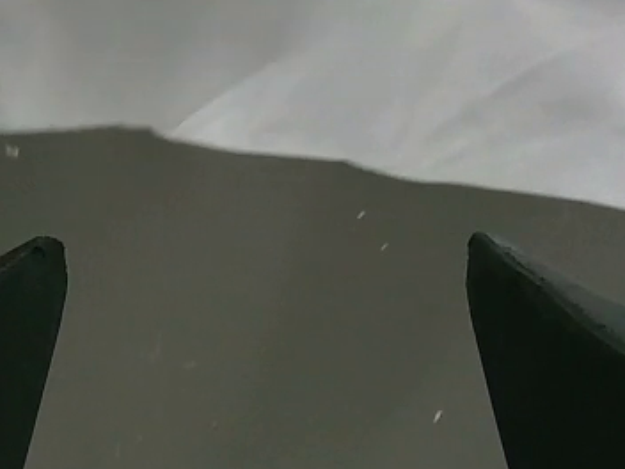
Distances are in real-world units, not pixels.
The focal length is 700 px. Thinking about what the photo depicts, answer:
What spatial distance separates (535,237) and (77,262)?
19.5 cm

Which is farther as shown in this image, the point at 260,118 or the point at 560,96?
the point at 560,96

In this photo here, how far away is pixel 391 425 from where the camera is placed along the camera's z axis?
0.359 m

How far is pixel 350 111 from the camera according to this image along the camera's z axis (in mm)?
246

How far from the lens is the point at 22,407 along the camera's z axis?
0.407 feet

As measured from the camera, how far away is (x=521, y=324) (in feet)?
0.399

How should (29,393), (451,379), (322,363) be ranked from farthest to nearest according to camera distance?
(451,379) → (322,363) → (29,393)

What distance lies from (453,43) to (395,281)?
0.346 feet

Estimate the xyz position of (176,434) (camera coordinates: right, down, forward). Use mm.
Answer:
(-60, 87, 311)

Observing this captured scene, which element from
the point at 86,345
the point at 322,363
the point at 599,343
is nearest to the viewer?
the point at 599,343

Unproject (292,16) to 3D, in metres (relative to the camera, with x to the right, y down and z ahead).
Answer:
(-0.006, -0.070, 0.218)

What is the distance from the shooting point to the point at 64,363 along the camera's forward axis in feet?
0.877

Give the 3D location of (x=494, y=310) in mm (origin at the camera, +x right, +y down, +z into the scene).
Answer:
(34, 14, 134)

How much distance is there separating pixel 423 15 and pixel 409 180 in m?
0.066

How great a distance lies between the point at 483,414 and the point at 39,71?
287 mm

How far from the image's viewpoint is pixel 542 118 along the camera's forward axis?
0.277 m

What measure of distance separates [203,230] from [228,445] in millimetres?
122

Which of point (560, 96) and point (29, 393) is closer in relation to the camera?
point (29, 393)

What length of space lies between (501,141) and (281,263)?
0.325 feet

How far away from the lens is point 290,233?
268 mm

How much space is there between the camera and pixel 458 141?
0.269 m

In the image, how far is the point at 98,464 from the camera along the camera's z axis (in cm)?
30.6
